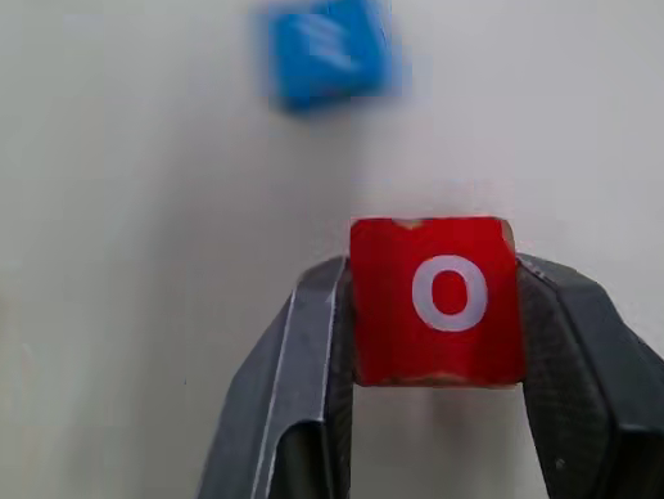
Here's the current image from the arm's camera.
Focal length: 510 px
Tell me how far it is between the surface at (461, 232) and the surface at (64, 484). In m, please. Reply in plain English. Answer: In the real scene, the surface at (461, 232) and the surface at (64, 484) are separated by 0.093 meters, point to point.
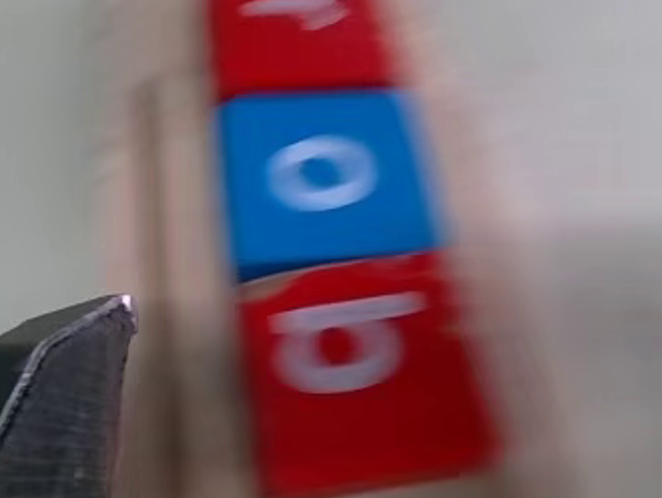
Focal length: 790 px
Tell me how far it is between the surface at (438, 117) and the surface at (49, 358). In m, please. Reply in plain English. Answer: In the real scene, the surface at (438, 117) and the surface at (49, 358) are separated by 0.091 meters, point to point.
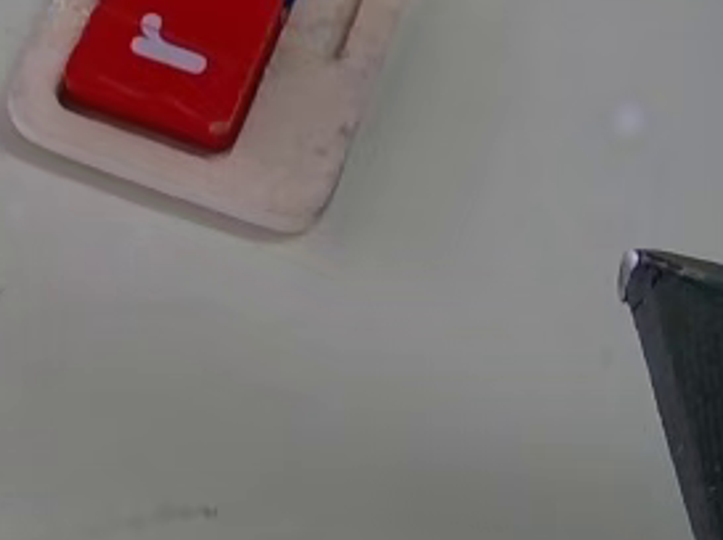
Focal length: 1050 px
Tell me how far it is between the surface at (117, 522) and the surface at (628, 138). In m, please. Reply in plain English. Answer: In the real scene, the surface at (117, 522) and the surface at (628, 138) are separated by 0.107 meters, point to point.
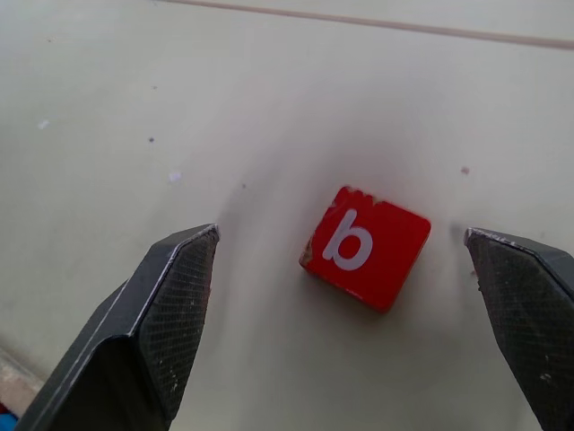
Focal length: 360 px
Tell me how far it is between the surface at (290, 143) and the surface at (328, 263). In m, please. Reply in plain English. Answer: In the real scene, the surface at (290, 143) and the surface at (328, 263) are separated by 0.052 meters, point to point.
